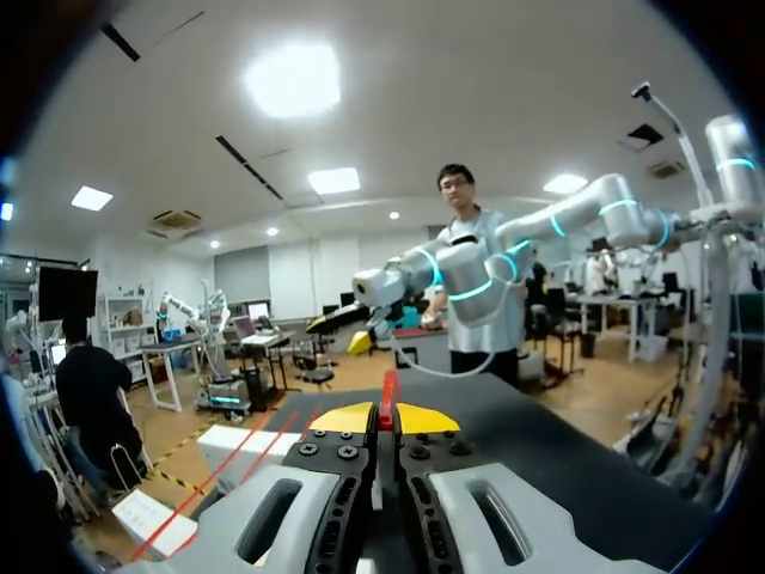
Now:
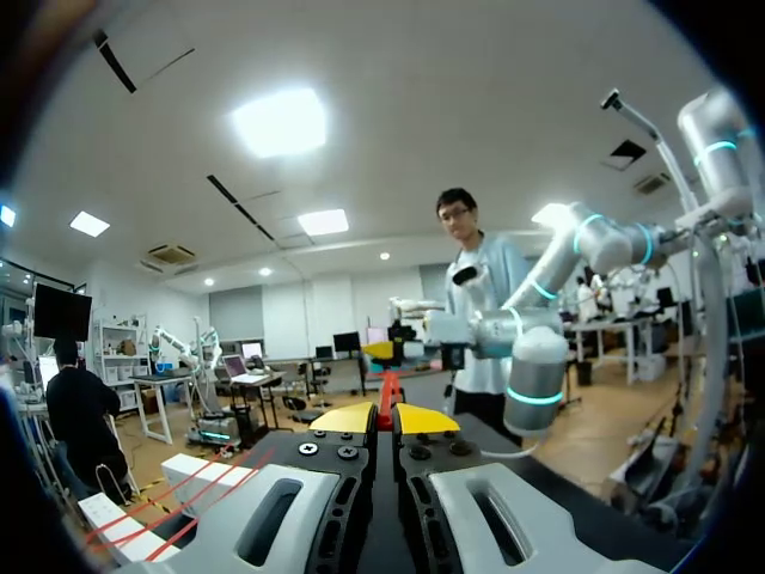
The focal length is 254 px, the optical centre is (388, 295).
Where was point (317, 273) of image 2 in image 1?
[325, 232]
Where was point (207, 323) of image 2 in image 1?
[213, 286]
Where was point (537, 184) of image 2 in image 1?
[551, 154]
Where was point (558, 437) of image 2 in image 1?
[562, 405]
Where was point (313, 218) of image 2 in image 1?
[323, 176]
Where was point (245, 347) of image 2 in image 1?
[252, 308]
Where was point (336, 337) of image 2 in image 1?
[343, 296]
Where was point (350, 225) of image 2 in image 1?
[361, 184]
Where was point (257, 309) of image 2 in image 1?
[264, 269]
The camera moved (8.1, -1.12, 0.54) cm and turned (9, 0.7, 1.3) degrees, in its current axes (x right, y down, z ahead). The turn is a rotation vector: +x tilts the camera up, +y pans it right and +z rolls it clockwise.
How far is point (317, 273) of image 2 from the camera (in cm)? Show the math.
In image 1: (325, 232)
Lens distortion: small
With the camera's turn undone = (325, 232) rotated by (-9, -0.7, -1.3) degrees = (322, 274)
Disparity in x = 322 - 317 = 5 px, too small to triangulate
Estimated depth ≈ 484.6 cm
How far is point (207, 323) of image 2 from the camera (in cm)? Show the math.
In image 1: (213, 286)
Lens distortion: too large to triangulate
Estimated depth ≈ 480.7 cm
